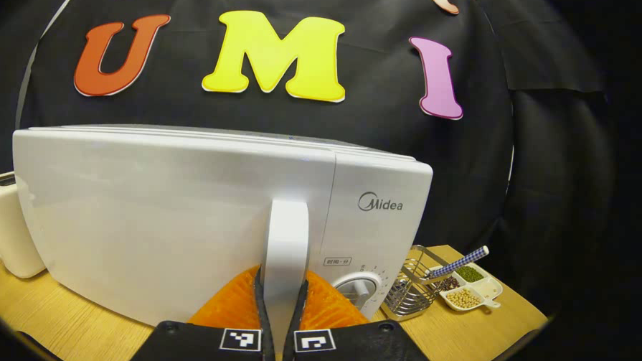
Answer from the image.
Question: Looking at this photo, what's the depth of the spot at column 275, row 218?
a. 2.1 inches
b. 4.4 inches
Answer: b

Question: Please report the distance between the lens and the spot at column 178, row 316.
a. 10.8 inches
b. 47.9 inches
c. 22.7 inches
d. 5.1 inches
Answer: d

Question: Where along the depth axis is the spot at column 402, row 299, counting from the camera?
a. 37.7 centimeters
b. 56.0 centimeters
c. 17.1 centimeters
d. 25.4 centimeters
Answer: d

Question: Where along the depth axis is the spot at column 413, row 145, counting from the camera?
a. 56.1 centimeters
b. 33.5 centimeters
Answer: a

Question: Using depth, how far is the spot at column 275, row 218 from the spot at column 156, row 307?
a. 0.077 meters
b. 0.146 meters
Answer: b

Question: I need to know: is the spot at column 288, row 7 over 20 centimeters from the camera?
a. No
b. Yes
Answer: b

